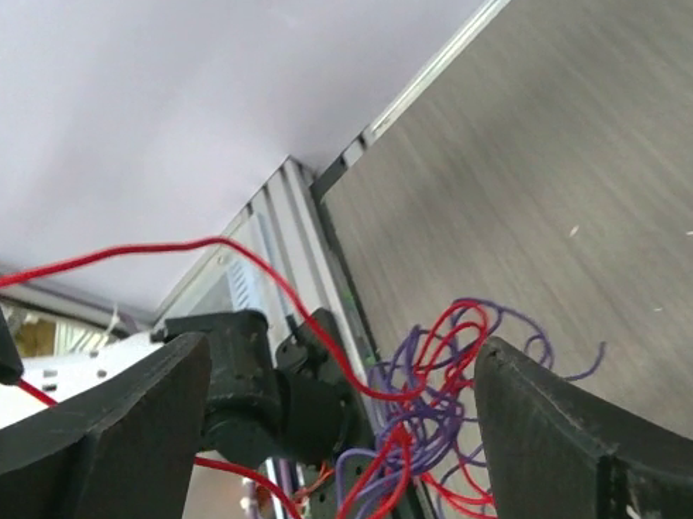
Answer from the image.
Is the point at column 573, row 2 nearer to the point the photo was taken from than the point at column 625, row 422? (Y/N) -> N
Tell me which of the point at column 62, row 446 and the point at column 21, row 162 sits nearer to the lens. Use a full sentence. -> Of the point at column 62, row 446 and the point at column 21, row 162, the lower depth value goes to the point at column 62, row 446.
If you measured straight from the point at column 21, row 162 to the point at column 625, row 422 with a ruler, what would you get? A rough figure will do. Use a full sentence. -> The estimated distance from the point at column 625, row 422 to the point at column 21, row 162 is 0.63 m.
how much further back is the point at column 525, row 327 compared to the point at column 658, row 289
A rough figure will do. Use a full sentence. -> The front-to-back separation from the point at column 658, row 289 back to the point at column 525, row 327 is 0.05 m.
